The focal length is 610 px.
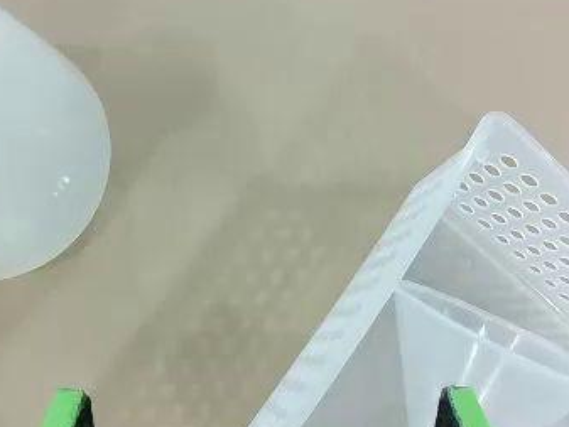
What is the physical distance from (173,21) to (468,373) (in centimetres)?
22.2

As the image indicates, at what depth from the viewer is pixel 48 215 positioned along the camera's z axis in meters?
0.216

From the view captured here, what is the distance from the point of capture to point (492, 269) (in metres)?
0.294

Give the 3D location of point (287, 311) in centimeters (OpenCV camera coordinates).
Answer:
(0.2, 4.3, 26.7)

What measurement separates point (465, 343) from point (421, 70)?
13.9cm

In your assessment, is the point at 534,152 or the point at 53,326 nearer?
the point at 534,152

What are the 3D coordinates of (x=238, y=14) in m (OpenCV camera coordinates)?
(-0.021, -0.096, 0.285)

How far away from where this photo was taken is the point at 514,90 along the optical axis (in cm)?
31.6

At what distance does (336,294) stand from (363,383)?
0.142 ft

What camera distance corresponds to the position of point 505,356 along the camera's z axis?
0.953 feet

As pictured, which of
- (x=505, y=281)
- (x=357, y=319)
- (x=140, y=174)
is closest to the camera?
(x=357, y=319)

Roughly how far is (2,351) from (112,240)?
6.8cm

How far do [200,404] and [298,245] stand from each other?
0.082m

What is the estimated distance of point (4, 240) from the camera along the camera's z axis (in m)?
0.207

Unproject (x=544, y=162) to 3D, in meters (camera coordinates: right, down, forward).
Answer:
(0.101, -0.020, 0.223)

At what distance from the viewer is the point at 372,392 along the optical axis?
0.270 m

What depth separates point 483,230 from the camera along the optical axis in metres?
0.288

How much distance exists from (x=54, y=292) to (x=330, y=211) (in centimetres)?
12.7

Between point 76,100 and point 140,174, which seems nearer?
point 76,100

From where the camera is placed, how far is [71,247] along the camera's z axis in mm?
249

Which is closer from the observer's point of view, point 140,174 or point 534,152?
point 534,152

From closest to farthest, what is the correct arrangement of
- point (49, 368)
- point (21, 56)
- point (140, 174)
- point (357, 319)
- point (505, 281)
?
point (21, 56) → point (357, 319) → point (49, 368) → point (140, 174) → point (505, 281)

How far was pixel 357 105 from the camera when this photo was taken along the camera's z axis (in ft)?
0.955
